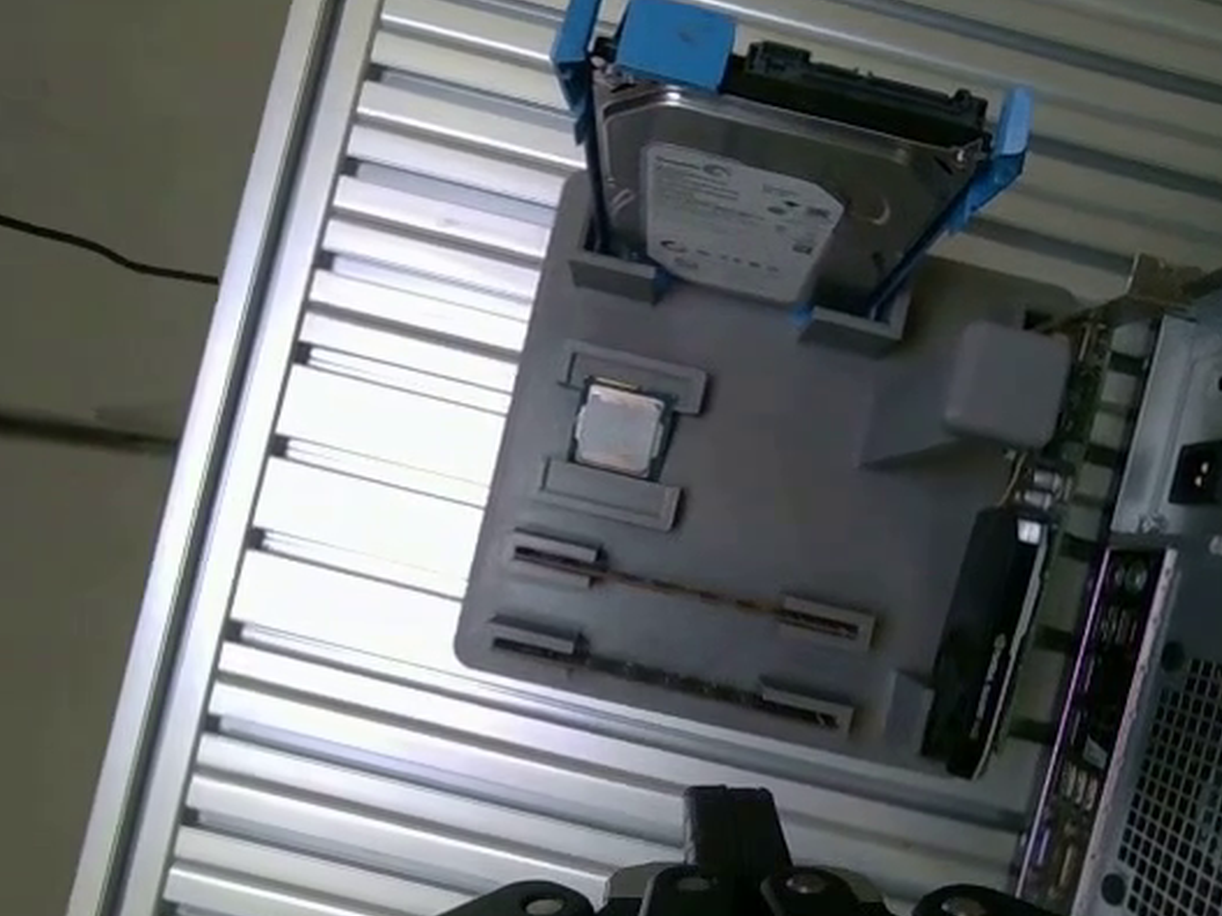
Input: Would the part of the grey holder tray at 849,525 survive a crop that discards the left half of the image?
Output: yes
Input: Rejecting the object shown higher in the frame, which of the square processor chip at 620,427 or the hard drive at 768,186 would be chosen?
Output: the square processor chip
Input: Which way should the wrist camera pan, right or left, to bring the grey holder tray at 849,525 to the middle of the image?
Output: right
